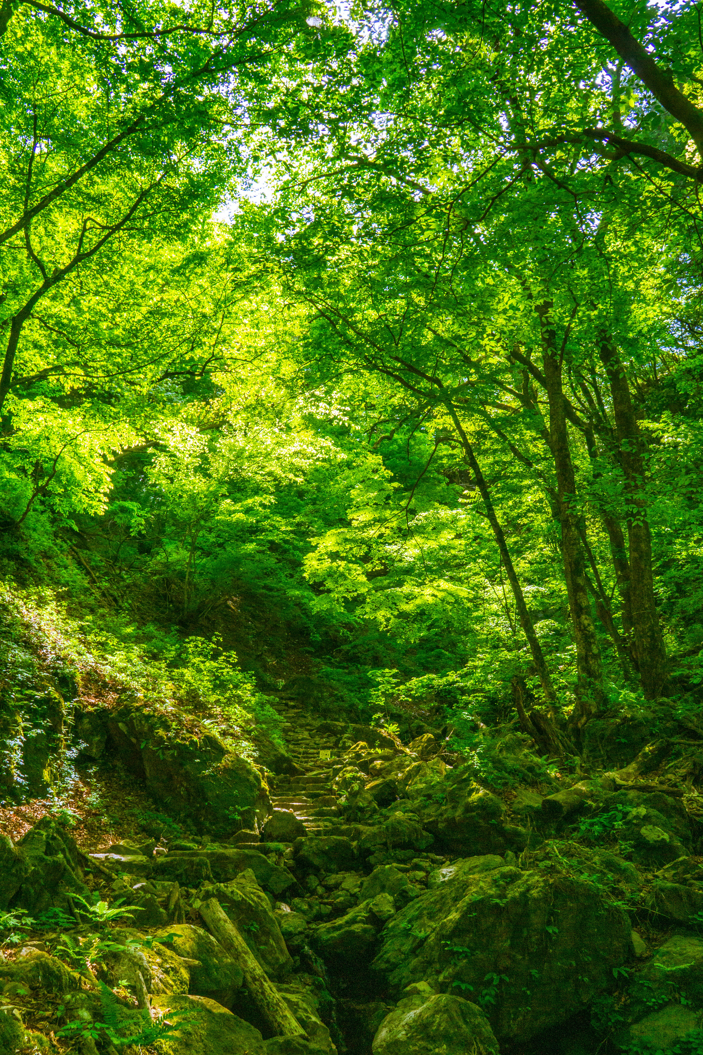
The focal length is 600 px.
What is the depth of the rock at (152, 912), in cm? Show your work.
Edges: (132, 921), (168, 921)
Actual span ≈ 27.0 cm
Span in pixels = 168 − 132 = 36 px
Distance = focal length × actual span / span in pixels = 600 × 27.0 / 36 = 450.0 cm
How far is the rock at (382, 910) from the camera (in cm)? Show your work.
Edges: (376, 895), (387, 921)
Actual span ≈ 27.9 cm
Span in pixels = √((387 − 376)² + (921 − 895)²) = 28 px
Distance = focal length × actual span / span in pixels = 600 × 27.9 / 28 = 597.9 cm
